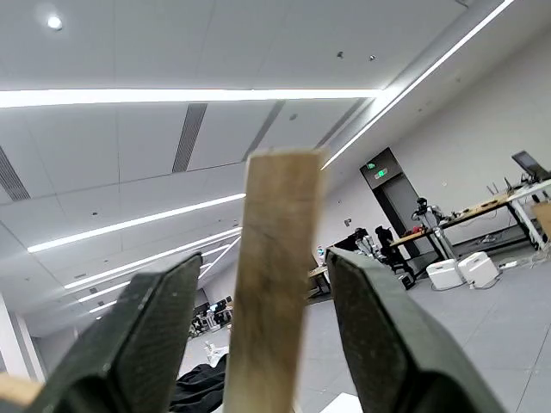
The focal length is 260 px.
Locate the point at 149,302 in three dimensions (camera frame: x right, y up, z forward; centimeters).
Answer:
(-3.1, -1.9, 6.5)

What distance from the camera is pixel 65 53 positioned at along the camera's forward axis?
1.420 meters

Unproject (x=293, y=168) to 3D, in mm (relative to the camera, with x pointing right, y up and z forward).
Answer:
(8, 22, 101)

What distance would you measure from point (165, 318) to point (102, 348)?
0.019 metres

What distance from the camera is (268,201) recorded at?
10.3 cm

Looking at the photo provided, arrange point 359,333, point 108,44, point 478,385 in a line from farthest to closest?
point 108,44 → point 359,333 → point 478,385

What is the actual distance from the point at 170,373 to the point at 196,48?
2071 mm

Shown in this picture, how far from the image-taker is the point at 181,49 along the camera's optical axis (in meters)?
1.664

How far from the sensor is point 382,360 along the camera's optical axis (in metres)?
0.064

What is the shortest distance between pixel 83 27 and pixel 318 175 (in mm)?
1912

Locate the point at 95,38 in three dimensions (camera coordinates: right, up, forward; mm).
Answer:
(-970, 1035, 1424)

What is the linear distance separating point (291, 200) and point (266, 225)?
0.046 ft

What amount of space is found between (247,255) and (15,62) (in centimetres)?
204.4

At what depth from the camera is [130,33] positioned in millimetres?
1469

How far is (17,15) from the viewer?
46.55 inches

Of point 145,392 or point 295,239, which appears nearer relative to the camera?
point 145,392

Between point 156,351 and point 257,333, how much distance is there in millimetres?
39

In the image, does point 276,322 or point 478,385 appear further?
point 276,322

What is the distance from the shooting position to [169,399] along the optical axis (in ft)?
0.250

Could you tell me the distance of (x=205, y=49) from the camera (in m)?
1.727

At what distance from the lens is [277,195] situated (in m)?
0.102

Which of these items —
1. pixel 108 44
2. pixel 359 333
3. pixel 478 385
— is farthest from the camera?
pixel 108 44

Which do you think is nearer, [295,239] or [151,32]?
[295,239]
